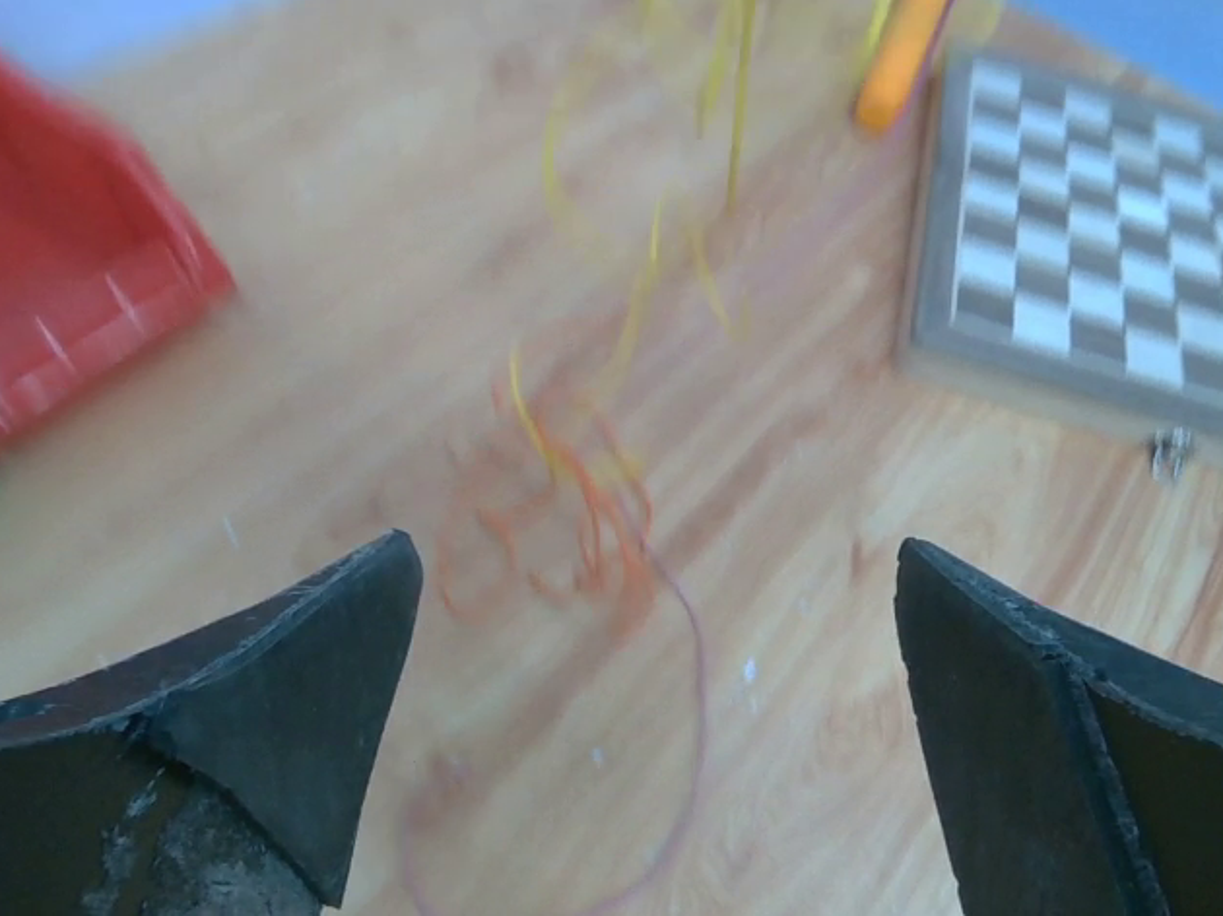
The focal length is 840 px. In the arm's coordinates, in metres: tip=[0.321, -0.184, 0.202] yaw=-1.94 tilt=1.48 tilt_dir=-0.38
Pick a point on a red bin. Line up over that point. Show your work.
Red bin: at (20, 257)
Going straight down, the gripper lands at: (605, 796)
Offset right in the image ≈ -0.291 m
Offset up in the image ≈ 0.231 m
Image right, in the arm's axes = (cos(yaw), sin(yaw)) = (cos(-1.94), sin(-1.94)) = (-0.361, -0.933)
Image up, in the arm's axes = (-sin(yaw), cos(yaw)) = (0.933, -0.361)
Move = offset right × image right + offset up × image up = -0.291 × (-0.361, -0.933) + 0.231 × (0.933, -0.361) = (0.321, 0.188) m
Goal = tip + move = (0.321, -0.184) + (0.321, 0.188) = (0.642, 0.004) m
Distance to move = √(0.321² + 0.188²) = 0.372 m
Lined up before the move (within 0.02 m)? 0.372 ≥ 0.02, so no
